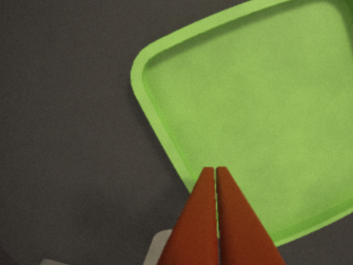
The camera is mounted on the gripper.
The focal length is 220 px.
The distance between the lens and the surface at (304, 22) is 129 mm.
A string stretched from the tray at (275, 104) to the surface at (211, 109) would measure 49 mm.
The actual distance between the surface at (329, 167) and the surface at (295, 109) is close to 71 mm.
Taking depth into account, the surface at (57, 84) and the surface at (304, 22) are 204 mm apart.
